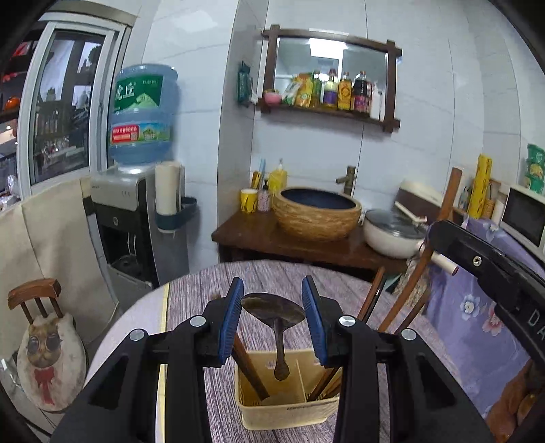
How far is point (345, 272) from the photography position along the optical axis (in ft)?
2.508

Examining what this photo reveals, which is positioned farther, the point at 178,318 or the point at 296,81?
the point at 296,81

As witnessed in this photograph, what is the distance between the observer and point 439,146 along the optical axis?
2.804 feet

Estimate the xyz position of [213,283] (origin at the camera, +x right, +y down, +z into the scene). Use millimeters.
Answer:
(-158, 143, 525)

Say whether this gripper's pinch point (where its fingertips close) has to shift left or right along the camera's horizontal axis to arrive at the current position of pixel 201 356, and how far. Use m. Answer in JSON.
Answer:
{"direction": "left", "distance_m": 0.025}

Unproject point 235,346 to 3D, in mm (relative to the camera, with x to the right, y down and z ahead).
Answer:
(-36, 115, 178)

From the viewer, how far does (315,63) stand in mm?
851

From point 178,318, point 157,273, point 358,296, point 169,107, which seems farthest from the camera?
point 157,273

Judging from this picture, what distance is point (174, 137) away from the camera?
2.459ft

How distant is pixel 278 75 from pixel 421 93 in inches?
32.64

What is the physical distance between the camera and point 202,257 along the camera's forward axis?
950 millimetres

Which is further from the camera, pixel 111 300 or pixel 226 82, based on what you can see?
pixel 111 300

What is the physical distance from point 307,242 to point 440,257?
52.2 cm

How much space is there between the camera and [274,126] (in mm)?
1036

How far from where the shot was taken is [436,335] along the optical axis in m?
0.364

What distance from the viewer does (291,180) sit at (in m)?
1.126

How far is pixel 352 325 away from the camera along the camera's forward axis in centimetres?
7.3

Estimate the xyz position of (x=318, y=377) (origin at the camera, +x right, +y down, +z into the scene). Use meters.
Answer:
(0.062, 0.204, 0.229)

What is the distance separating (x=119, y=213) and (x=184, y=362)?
2.496 feet

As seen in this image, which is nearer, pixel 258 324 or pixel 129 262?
pixel 258 324

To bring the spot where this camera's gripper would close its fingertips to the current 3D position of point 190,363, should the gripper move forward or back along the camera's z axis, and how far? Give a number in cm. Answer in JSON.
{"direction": "back", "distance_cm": 7.8}

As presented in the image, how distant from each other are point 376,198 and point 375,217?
35.3cm

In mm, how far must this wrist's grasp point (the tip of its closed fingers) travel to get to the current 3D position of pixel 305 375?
188

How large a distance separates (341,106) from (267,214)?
66.2 centimetres

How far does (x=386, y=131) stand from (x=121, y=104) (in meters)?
1.194

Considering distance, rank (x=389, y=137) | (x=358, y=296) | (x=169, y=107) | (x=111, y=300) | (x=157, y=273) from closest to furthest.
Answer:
1. (x=358, y=296)
2. (x=169, y=107)
3. (x=157, y=273)
4. (x=111, y=300)
5. (x=389, y=137)

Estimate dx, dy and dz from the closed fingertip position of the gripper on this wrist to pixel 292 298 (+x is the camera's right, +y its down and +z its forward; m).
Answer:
(0.050, 0.140, 0.375)
